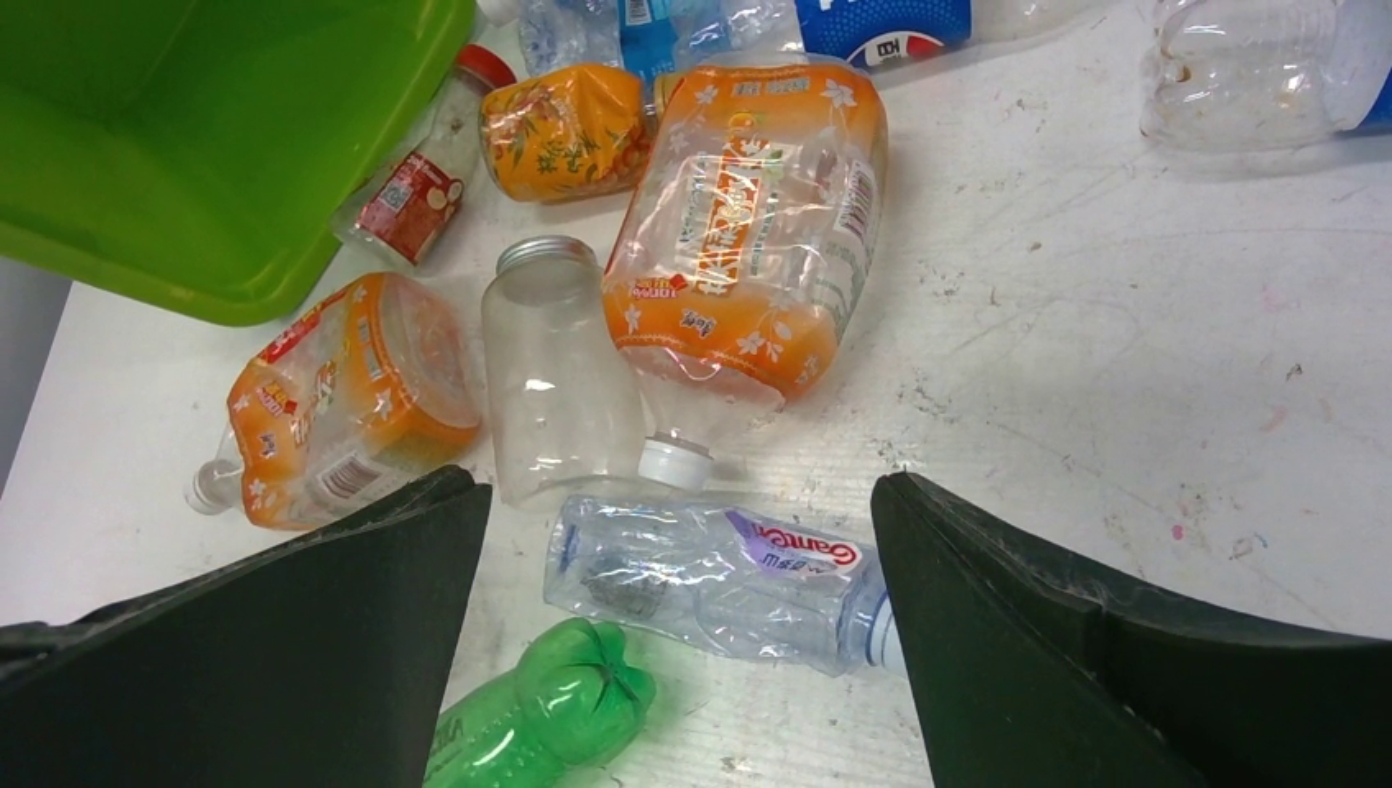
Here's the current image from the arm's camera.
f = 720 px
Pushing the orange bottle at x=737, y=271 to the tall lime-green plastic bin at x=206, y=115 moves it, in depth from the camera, farther
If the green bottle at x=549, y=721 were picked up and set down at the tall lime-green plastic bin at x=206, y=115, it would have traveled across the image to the left.
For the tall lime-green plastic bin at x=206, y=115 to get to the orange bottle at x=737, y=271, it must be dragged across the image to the right.
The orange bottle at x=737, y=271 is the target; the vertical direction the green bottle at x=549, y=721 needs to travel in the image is up.
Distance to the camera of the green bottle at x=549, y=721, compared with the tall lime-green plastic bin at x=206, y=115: closer.
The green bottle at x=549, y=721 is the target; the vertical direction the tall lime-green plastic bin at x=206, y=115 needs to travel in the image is down.
